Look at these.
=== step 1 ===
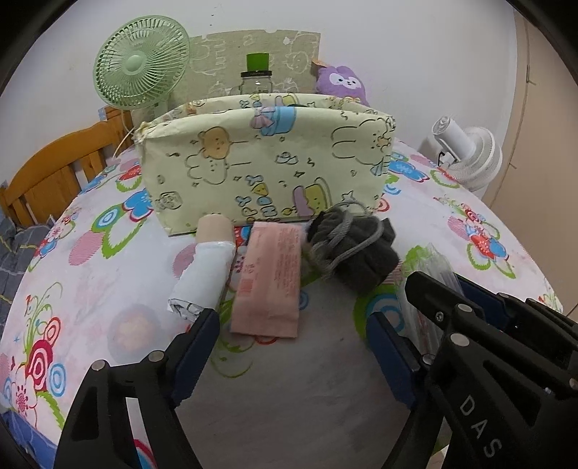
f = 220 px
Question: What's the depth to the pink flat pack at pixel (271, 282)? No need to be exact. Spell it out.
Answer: Fourteen centimetres.

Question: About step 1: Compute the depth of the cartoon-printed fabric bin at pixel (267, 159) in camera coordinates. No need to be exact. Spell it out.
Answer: Fourteen centimetres.

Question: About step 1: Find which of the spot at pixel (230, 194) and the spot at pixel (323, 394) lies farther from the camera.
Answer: The spot at pixel (230, 194).

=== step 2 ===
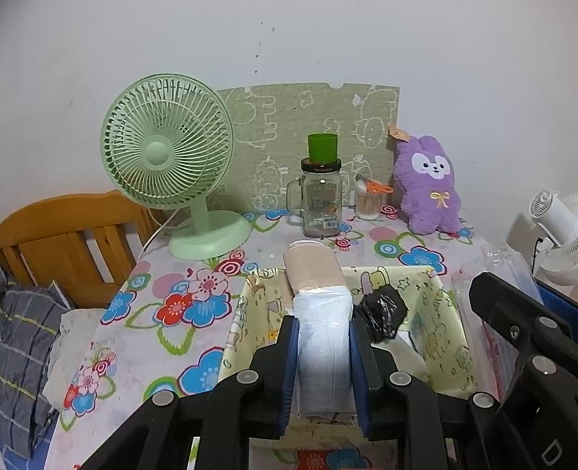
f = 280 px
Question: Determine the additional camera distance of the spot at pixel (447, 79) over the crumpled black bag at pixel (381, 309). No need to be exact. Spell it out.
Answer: Twenty-four centimetres.

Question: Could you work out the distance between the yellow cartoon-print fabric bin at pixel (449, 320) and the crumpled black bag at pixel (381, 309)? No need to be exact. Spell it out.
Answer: Seven centimetres.

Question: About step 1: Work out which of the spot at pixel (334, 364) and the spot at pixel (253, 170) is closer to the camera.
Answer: The spot at pixel (334, 364).

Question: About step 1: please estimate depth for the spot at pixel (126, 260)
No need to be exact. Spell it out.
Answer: Sixteen centimetres.

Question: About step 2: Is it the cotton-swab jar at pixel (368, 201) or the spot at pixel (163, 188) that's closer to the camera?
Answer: The spot at pixel (163, 188).

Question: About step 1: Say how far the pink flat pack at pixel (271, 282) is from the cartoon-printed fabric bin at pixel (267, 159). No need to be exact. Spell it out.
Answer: Eight centimetres.

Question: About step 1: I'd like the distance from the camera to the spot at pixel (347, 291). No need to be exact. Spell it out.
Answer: Fourteen centimetres.

